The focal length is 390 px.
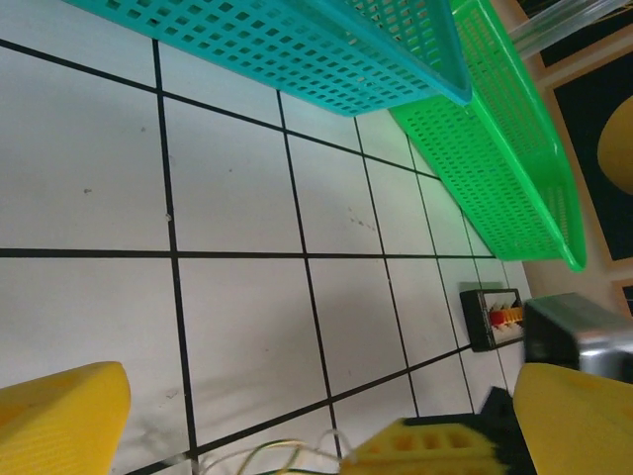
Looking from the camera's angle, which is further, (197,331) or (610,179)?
(610,179)

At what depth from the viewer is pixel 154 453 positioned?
17.8 centimetres

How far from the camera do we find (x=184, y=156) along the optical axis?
0.23m

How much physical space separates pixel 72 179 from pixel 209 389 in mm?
124

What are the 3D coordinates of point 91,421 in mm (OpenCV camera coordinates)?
(-46, 38, 80)

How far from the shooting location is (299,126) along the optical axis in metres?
0.32

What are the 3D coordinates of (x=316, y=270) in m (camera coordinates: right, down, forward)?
(0.002, 0.023, 0.288)

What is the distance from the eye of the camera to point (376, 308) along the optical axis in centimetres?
32.5

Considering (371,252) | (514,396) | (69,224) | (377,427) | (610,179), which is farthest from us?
(610,179)

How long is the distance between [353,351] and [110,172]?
20.0 cm

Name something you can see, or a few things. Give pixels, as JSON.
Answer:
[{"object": "wires", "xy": [291, 458]}]

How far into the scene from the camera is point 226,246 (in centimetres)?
23.7

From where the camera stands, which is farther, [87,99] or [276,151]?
[276,151]

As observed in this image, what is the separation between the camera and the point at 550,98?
26.74 inches

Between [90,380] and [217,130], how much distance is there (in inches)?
8.00

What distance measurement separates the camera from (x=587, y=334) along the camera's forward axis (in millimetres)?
138

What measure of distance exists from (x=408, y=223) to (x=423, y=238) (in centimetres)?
2.8

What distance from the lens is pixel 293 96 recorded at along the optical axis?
318mm
